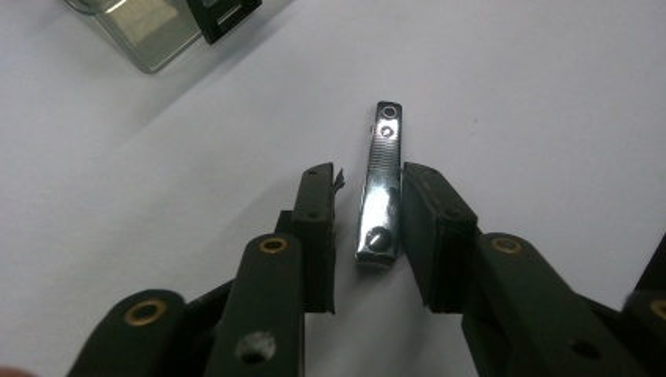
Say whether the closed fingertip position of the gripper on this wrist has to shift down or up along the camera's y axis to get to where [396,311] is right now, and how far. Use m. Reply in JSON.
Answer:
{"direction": "down", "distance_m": 0.029}

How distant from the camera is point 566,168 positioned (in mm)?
117

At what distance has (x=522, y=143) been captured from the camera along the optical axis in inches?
4.72

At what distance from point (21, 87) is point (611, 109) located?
0.221 m

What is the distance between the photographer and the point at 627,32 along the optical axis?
0.135m

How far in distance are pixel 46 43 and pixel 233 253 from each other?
11.7 cm

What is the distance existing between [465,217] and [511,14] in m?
0.111

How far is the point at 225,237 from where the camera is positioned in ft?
0.359

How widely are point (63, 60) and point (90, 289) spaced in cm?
9.1

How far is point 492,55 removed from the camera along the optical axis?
132 millimetres

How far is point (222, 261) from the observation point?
10.7cm

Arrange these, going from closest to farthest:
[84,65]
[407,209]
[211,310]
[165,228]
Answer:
[211,310] → [407,209] → [165,228] → [84,65]

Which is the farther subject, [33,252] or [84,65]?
[84,65]

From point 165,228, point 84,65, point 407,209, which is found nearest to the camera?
point 407,209

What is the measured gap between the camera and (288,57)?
0.431ft

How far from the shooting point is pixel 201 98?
0.126 m

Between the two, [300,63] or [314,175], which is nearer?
[314,175]

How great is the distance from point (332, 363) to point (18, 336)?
0.307 ft

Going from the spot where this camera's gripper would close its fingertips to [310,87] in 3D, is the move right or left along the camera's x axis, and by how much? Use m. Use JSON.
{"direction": "left", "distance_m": 0.018}

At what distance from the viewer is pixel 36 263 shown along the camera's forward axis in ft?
0.352

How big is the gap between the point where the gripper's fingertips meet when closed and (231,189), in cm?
4.4

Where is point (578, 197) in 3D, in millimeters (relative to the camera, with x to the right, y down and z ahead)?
(83, 3, 114)

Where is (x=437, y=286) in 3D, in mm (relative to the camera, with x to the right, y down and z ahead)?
(23, 22, 76)

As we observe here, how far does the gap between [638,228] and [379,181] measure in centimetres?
8.9

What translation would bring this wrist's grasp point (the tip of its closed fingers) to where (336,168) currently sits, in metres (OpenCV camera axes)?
(-0.008, -0.014, 0.003)

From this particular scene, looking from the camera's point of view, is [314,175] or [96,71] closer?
[314,175]

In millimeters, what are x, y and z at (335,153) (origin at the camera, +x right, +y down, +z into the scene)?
(1, -12, 118)
